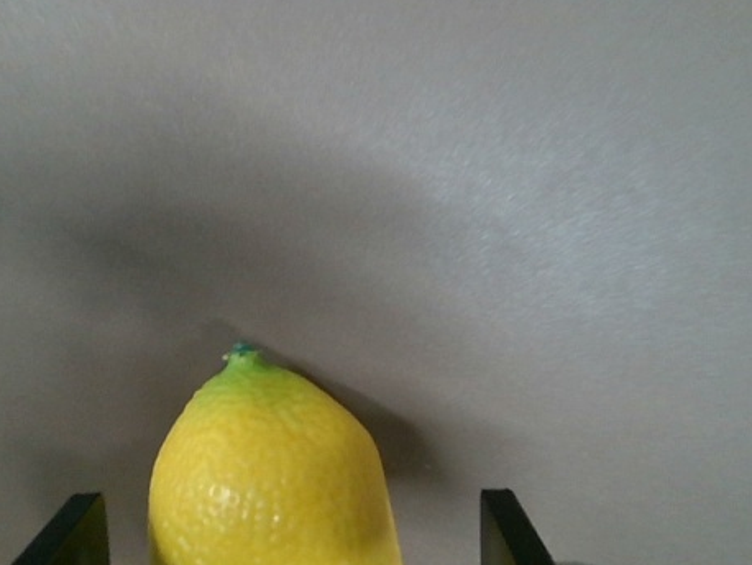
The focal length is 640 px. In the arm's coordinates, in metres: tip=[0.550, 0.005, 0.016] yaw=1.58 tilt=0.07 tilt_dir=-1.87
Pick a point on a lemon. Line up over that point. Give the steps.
Lemon: at (276, 519)
Spot straight below the gripper: (295, 500)
Offset right in the picture ≈ 0.000 m
Offset up in the picture ≈ 0.011 m, ignoring height (the point only appears below the landing spot because of the viewpoint)
Picture right, in the arm's axes = (cos(yaw), sin(yaw)) = (cos(1.58), sin(1.58)) = (-0.009, 1.000)
Picture up, in the arm's axes = (-sin(yaw), cos(yaw)) = (-1.000, -0.009)
Move = offset right × picture right + offset up × picture up = 0.000 × (-0.009, 1.000) + 0.011 × (-1.000, -0.009) = (-0.011, 0.000) m
New position = tip + move = (0.550, 0.005) + (-0.011, 0.000) = (0.539, 0.005) m
Distance to move = √((-0.011)² + 0.000²) = 0.011 m
Lined up already (within 0.02 m)? 0.011 < 0.02, so yes
